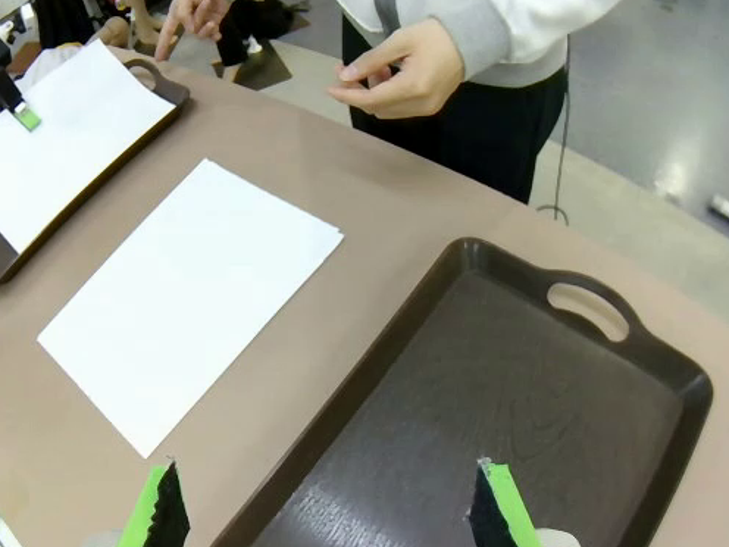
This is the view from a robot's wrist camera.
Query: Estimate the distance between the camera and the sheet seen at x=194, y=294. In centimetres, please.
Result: Approximately 52.6 cm.
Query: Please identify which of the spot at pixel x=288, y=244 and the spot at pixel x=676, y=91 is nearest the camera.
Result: It looks like the spot at pixel x=288, y=244 is nearer.
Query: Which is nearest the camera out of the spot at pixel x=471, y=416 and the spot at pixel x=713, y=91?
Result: The spot at pixel x=471, y=416, it seems.
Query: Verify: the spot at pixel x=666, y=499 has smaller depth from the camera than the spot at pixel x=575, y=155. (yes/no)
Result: Yes
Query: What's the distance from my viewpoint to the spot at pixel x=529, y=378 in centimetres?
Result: I'd say 44.3 cm.
